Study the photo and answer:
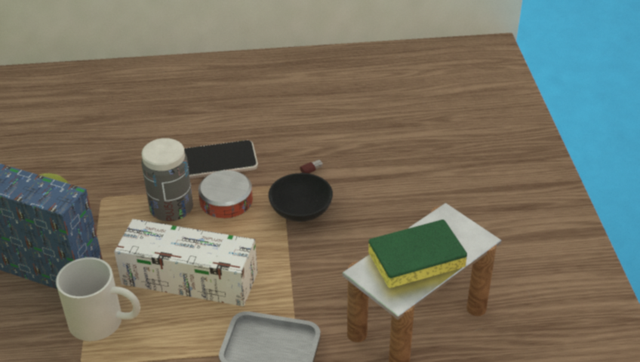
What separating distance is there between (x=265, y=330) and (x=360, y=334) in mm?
134

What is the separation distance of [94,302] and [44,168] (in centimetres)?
41.0

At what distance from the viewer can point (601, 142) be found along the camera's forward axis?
270.2 cm

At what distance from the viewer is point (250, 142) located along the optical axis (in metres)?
1.63

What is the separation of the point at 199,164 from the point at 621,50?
1911 mm

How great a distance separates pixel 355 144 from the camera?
5.385ft

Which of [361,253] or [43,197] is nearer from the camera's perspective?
[43,197]

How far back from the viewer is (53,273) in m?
1.37

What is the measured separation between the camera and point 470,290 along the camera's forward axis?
1326mm

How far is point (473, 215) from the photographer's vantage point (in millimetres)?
1504

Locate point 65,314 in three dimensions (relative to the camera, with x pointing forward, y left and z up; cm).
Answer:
(130.6, 35.0, -18.3)

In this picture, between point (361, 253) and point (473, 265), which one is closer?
point (473, 265)

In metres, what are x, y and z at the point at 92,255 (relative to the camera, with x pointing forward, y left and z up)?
(1.370, 0.328, -0.107)

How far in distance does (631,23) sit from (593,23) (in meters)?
0.12

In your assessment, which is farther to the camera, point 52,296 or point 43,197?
point 52,296

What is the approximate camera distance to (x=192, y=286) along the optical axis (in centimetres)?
136.0

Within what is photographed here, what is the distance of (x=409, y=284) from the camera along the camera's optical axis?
1215mm
